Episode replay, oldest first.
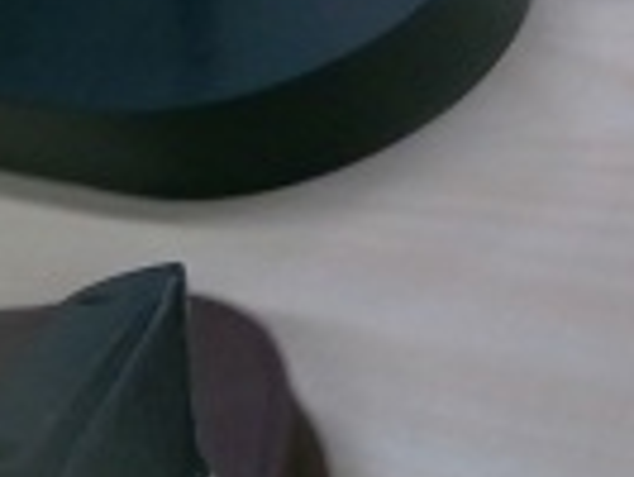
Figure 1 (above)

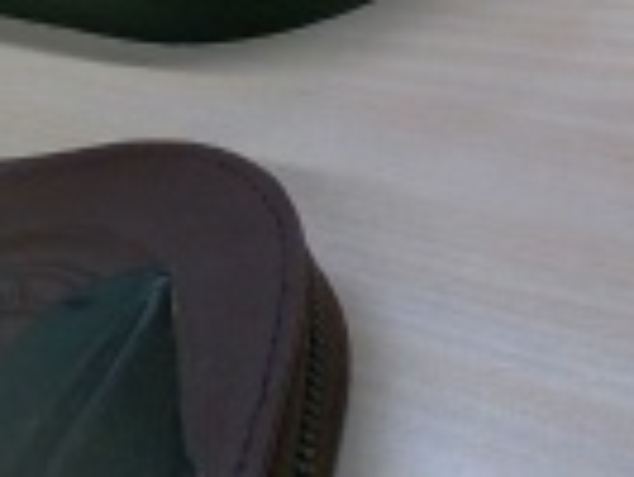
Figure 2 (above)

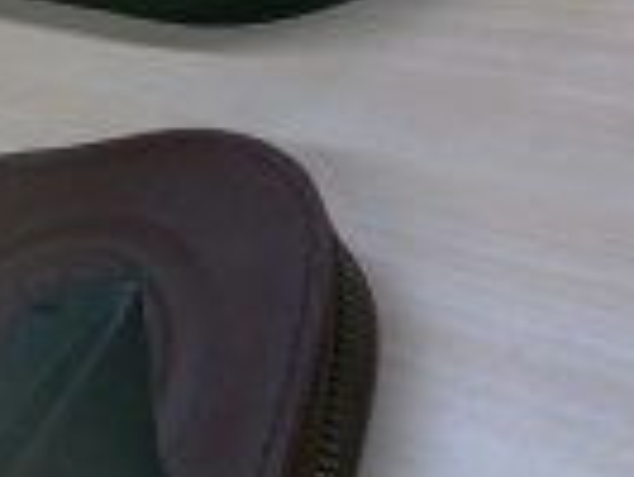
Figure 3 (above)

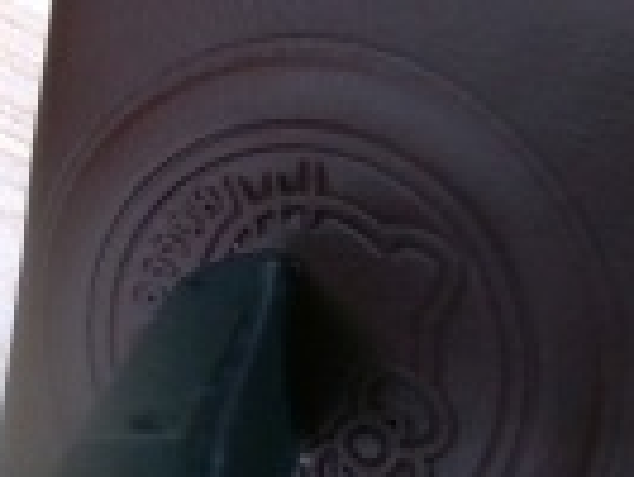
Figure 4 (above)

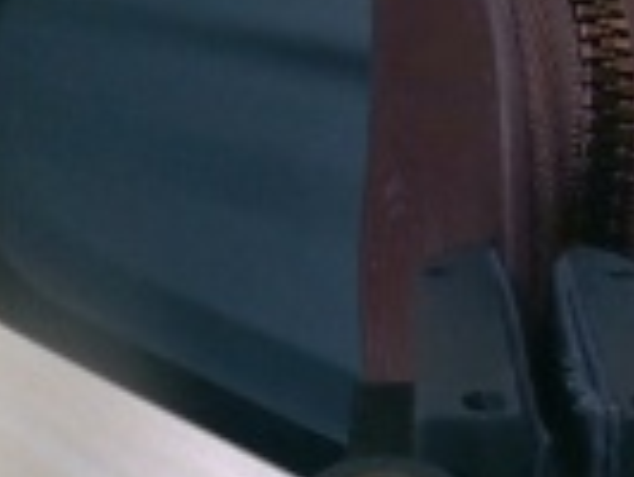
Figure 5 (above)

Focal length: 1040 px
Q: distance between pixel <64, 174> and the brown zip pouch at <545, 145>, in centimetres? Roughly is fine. 21
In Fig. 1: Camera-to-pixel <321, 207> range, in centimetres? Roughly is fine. 24
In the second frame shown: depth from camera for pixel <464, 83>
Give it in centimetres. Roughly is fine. 20
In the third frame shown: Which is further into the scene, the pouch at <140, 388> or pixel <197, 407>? pixel <197, 407>
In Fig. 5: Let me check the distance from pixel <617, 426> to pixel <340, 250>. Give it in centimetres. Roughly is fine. 18
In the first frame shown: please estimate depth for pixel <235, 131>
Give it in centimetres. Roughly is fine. 24
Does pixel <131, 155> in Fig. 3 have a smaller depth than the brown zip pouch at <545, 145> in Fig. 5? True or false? false
